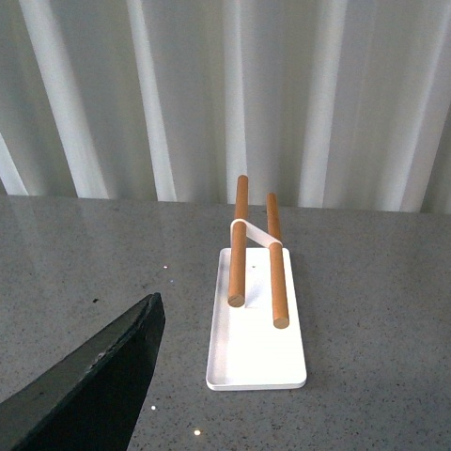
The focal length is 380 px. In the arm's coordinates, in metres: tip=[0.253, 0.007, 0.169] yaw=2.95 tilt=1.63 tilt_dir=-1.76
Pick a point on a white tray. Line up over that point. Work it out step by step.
White tray: at (255, 352)
Where the gripper would land: below the image
Error right in the image ≈ -0.027 m
Error up in the image ≈ 0.236 m
Image right, in the arm's axes = (cos(yaw), sin(yaw)) = (cos(2.95), sin(2.95)) = (-0.982, 0.190)
Image up, in the arm's axes = (-sin(yaw), cos(yaw)) = (-0.190, -0.982)
Move = error right · image right + error up · image up = -0.027 · (-0.982, 0.190) + 0.236 · (-0.190, -0.982) = (-0.018, -0.237) m
Goal = tip + move = (0.253, 0.007) + (-0.018, -0.237) = (0.235, -0.230) m
Distance to move = √((-0.018)² + (-0.237)²) = 0.238 m
Lined up before moving (within 0.02 m)? 0.238 ≥ 0.02, so no
